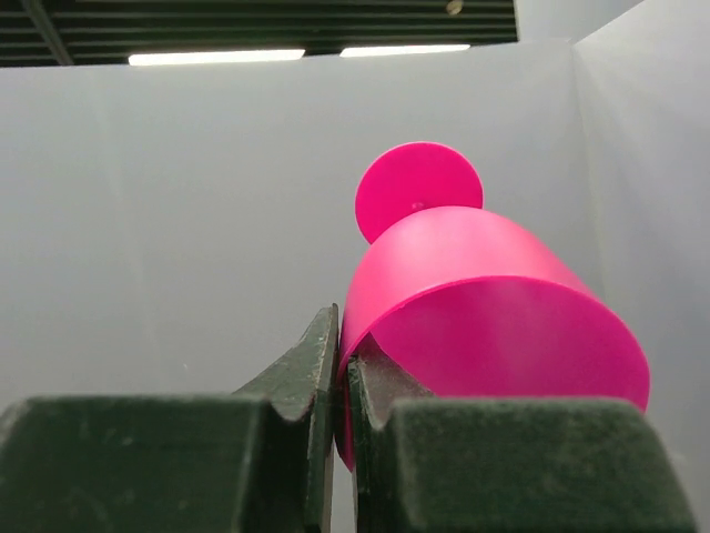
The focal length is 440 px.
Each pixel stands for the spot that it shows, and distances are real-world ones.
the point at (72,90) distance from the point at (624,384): 656 millimeters
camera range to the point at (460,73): 754 millimeters
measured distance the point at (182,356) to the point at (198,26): 2036 millimeters
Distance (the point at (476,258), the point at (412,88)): 694 millimeters
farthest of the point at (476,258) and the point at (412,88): The point at (412,88)
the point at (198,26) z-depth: 2082 millimeters
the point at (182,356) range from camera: 590 millimeters
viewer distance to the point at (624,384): 115 millimeters
